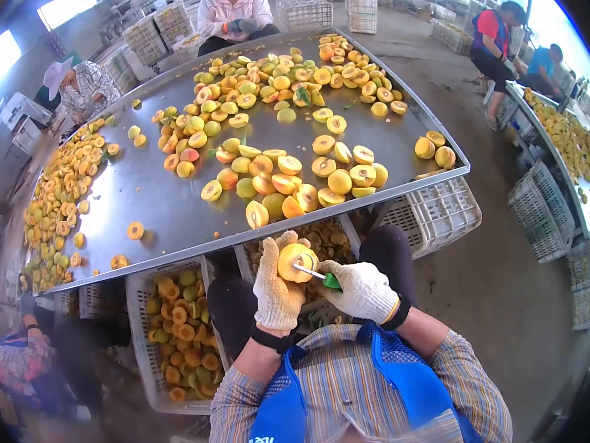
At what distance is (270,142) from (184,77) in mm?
760

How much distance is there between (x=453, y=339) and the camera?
0.280 meters

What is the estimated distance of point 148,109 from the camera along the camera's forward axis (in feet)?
2.760

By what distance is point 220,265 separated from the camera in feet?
2.535

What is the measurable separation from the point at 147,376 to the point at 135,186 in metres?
0.679

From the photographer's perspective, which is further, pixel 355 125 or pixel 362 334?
pixel 355 125

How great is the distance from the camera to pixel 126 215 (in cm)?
60.8

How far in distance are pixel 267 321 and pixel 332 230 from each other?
454 mm

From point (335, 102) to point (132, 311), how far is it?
1037 mm

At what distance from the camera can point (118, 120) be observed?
85.8 cm

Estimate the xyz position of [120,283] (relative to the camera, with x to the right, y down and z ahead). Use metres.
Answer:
(-0.854, 0.307, 0.837)

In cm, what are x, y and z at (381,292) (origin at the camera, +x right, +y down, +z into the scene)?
(13.8, 11.3, 32.8)

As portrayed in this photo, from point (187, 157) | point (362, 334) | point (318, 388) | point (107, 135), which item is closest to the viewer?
point (318, 388)

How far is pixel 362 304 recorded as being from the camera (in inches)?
12.70

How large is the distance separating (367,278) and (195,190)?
1.711ft

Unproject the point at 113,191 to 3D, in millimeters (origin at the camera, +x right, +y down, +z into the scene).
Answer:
(-701, -117, 663)

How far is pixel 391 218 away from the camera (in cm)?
95.2

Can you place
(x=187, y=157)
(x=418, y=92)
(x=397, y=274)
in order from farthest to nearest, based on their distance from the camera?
1. (x=418, y=92)
2. (x=187, y=157)
3. (x=397, y=274)

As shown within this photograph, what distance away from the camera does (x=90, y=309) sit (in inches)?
25.95

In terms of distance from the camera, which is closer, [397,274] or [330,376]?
[330,376]

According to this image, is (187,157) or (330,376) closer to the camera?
(330,376)

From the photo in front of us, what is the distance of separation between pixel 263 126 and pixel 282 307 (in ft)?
1.955

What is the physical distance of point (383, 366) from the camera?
0.798ft
